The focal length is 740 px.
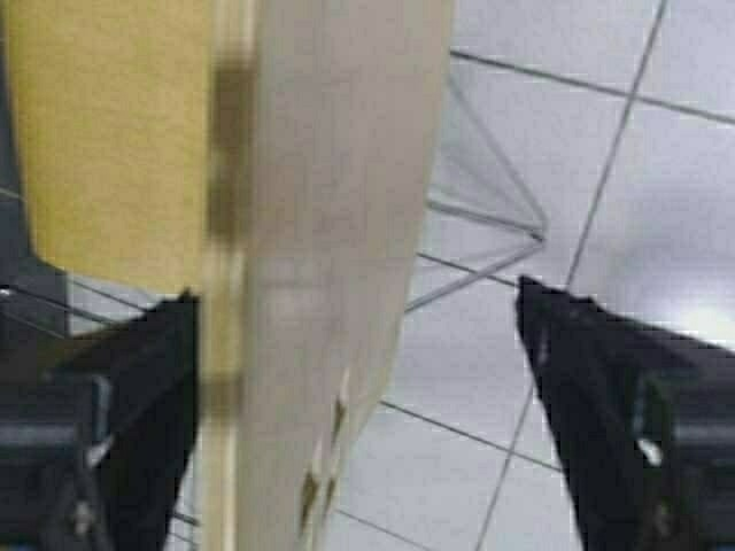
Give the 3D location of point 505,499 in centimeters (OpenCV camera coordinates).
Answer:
(16.1, 36.8, 112.0)

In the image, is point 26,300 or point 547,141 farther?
point 26,300

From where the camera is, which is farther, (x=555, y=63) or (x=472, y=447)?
(x=472, y=447)

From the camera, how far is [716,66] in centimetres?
75.4

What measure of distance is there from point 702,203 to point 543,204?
0.581 feet

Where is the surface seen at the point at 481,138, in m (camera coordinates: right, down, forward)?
(0.097, -0.142, 0.877)

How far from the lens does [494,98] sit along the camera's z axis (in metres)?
0.851

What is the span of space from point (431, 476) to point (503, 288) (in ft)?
1.206

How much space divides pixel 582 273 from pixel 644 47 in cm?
28.1

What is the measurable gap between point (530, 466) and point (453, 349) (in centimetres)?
21.5

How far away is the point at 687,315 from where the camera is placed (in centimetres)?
88.8

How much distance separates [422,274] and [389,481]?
1.277ft

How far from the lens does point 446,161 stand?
905 mm

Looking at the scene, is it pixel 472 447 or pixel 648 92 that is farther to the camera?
pixel 472 447

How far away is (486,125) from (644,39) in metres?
0.197

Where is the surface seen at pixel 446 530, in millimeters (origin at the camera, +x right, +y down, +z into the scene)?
(75, 442, 1193)

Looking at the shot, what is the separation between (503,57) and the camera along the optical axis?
82.6 cm

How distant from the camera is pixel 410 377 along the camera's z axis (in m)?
1.080

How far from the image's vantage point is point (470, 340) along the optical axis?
1.016m

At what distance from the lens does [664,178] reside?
32.46 inches

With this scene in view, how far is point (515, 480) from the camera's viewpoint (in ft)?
3.598
